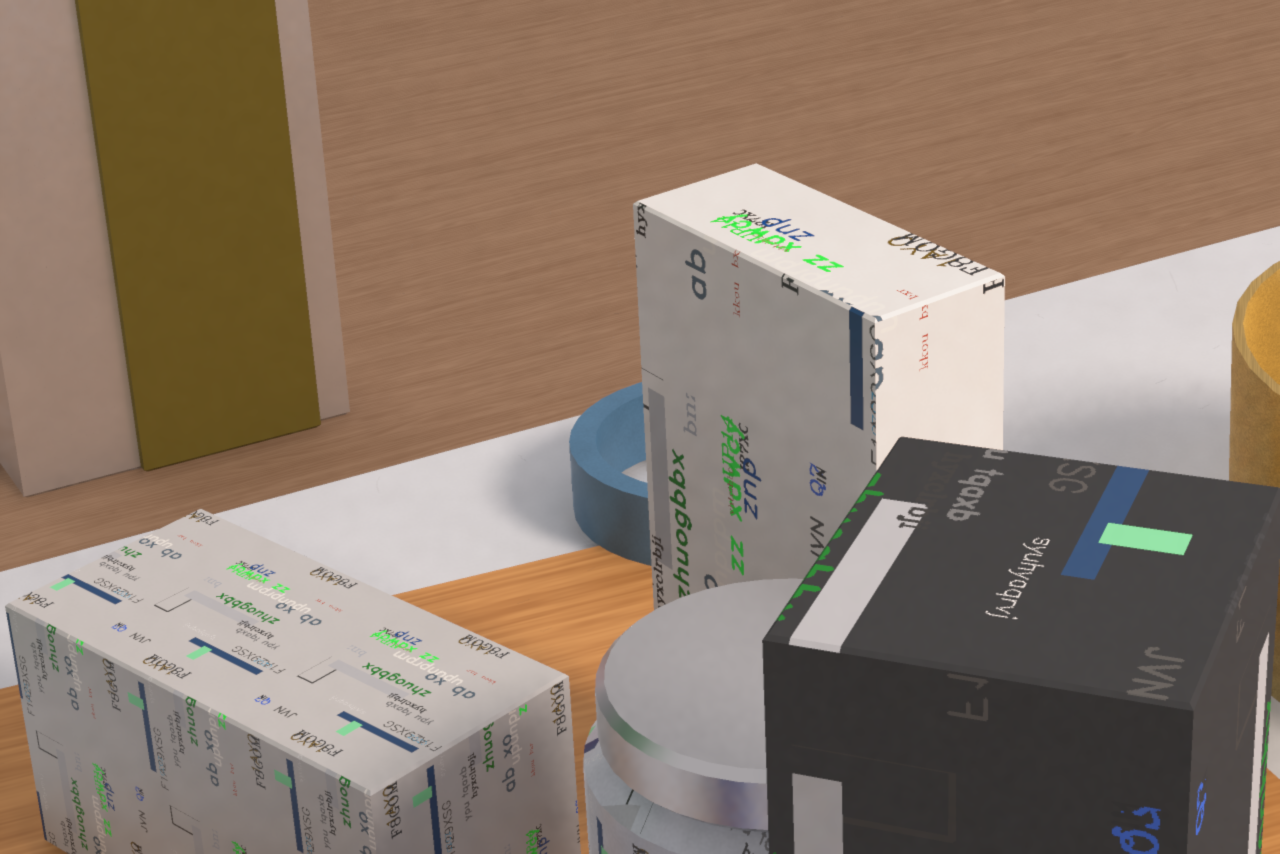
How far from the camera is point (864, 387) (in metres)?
0.636

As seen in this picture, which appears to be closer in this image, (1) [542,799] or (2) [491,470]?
(1) [542,799]

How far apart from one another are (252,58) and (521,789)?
212.4 cm

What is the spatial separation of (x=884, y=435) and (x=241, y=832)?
188 millimetres

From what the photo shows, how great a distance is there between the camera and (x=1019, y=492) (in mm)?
493

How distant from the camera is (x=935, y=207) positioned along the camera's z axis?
11.086 feet

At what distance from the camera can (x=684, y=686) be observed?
0.592m

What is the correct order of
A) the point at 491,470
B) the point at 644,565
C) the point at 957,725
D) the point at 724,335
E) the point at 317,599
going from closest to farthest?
the point at 957,725 < the point at 724,335 < the point at 317,599 < the point at 644,565 < the point at 491,470

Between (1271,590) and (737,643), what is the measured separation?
145 millimetres

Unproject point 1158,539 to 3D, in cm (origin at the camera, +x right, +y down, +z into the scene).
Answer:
(8.6, 1.9, 47.6)

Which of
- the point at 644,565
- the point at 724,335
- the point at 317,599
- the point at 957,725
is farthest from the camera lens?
the point at 644,565

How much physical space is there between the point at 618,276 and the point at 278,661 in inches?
100.42

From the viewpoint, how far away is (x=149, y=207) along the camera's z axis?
2750 mm

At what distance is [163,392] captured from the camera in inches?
111.59

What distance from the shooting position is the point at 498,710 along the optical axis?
2.225 ft

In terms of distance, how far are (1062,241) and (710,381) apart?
8.641 feet

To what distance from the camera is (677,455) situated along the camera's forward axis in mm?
711

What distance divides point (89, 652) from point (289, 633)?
0.164 ft

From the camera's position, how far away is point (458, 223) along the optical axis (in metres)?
3.404

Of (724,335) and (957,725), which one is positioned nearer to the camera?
(957,725)

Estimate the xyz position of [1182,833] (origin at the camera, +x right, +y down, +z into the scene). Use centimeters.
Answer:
(8.4, 6.3, 44.1)

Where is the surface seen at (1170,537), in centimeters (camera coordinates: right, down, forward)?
(8.8, 1.8, 47.6)
